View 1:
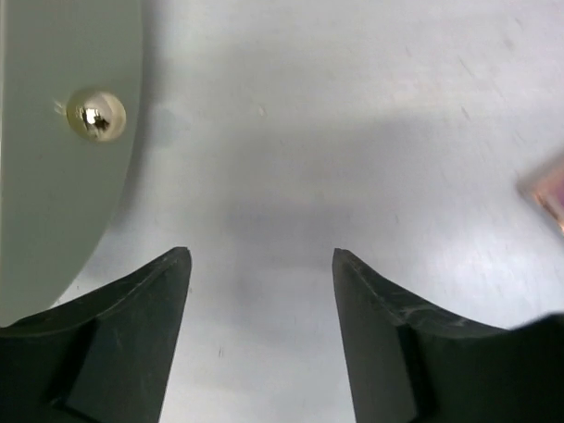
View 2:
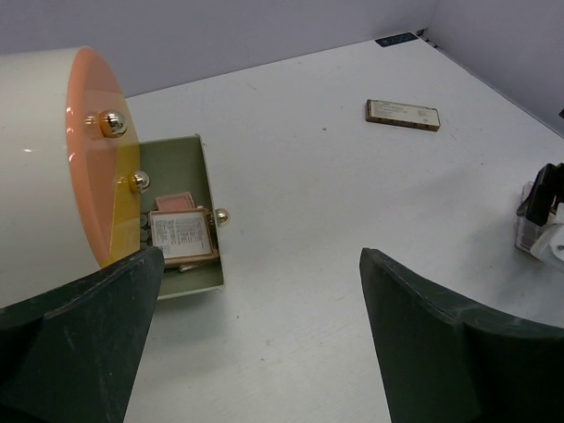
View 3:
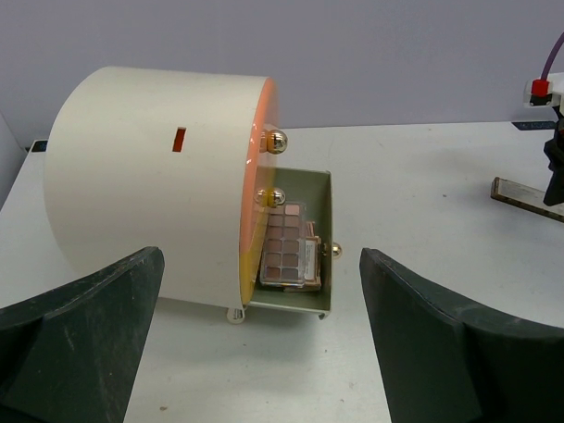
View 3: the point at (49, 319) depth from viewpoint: 0.08m.
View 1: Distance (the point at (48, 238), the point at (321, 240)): 0.13m.
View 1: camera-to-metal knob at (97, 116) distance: 0.15m.
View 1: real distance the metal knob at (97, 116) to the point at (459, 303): 0.19m.
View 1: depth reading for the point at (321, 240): 0.20m.
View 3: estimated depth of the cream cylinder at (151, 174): 0.28m.
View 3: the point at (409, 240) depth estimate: 0.55m.
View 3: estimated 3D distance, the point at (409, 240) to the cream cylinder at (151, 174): 0.40m.
